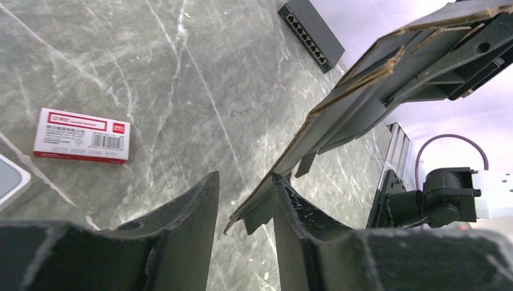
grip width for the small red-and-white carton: 40 millimeters
